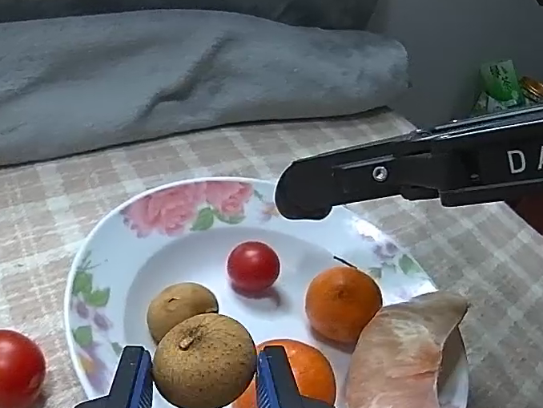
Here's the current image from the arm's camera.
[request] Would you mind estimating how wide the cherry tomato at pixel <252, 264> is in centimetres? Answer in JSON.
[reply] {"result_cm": 2.6}
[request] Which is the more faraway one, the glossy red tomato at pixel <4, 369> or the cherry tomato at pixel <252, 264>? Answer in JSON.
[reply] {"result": "cherry tomato"}
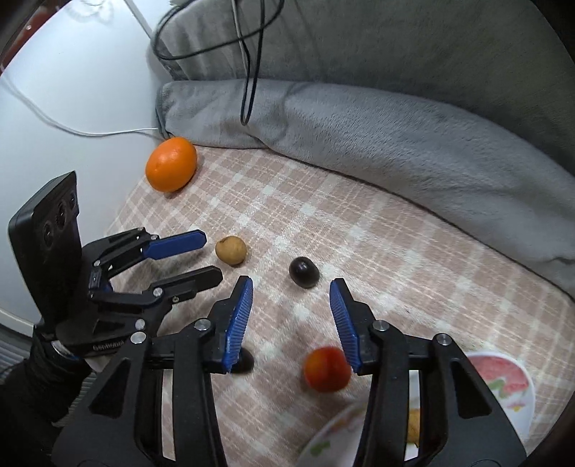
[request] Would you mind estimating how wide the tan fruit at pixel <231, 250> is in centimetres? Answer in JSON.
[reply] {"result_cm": 2.7}
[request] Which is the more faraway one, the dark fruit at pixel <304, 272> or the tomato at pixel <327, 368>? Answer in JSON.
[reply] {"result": "dark fruit"}
